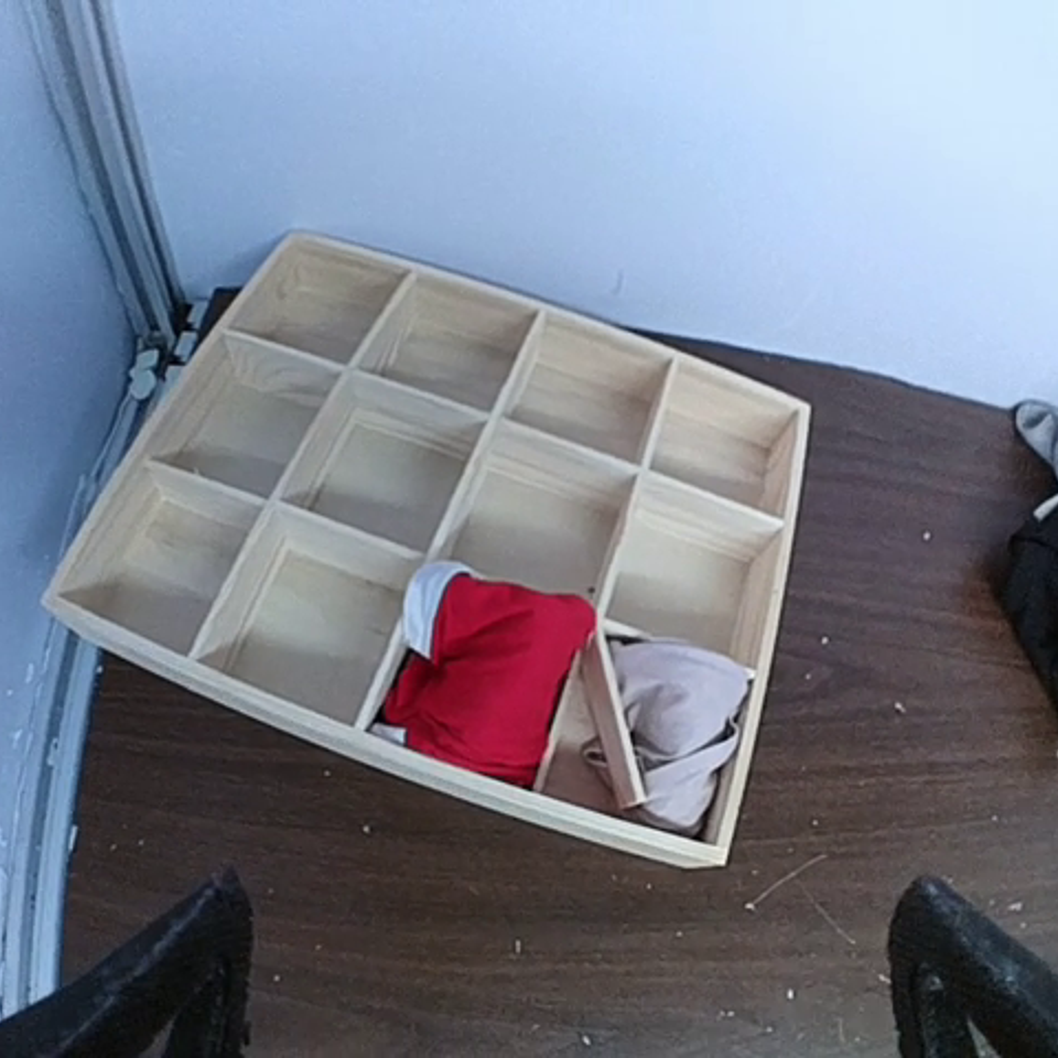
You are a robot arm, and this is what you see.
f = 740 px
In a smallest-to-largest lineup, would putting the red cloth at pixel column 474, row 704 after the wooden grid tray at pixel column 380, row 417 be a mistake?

Yes.

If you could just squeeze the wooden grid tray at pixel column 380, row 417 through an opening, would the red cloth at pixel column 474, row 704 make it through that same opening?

Yes.

